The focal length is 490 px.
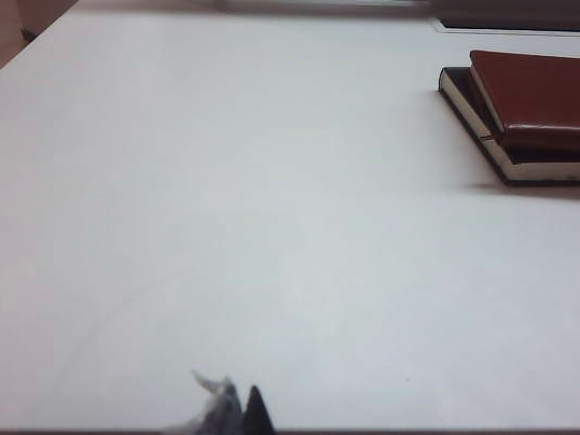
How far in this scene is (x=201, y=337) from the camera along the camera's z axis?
255 mm

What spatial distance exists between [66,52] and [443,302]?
49.3 centimetres

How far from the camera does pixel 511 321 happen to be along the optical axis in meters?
0.270

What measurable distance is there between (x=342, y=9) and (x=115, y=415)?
2.126 feet

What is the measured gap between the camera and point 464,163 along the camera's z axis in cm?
39.5

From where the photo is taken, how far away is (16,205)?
33.4cm

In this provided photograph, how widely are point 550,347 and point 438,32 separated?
50.0cm

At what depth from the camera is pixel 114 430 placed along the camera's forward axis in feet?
0.711

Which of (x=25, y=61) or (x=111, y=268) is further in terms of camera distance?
(x=25, y=61)

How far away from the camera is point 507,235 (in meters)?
0.327

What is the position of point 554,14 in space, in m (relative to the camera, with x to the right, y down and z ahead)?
(0.400, -0.307, 0.739)

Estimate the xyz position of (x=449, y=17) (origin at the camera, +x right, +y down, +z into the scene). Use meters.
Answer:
(0.229, -0.288, 0.703)

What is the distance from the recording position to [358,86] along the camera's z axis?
504 mm

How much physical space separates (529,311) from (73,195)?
30.2cm

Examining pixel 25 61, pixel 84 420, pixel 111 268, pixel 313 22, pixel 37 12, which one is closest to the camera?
pixel 84 420

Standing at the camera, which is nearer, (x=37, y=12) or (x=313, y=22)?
(x=313, y=22)

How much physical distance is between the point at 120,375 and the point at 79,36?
495 millimetres

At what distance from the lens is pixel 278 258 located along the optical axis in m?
0.302

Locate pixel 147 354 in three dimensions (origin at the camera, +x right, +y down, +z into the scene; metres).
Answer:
(-0.071, 0.069, 0.246)

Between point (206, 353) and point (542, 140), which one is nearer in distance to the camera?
point (206, 353)

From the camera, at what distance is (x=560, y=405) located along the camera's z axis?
9.14 inches

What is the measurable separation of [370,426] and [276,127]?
277 mm

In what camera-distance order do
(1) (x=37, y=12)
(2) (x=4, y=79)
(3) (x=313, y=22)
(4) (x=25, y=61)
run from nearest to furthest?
(2) (x=4, y=79) < (4) (x=25, y=61) < (3) (x=313, y=22) < (1) (x=37, y=12)
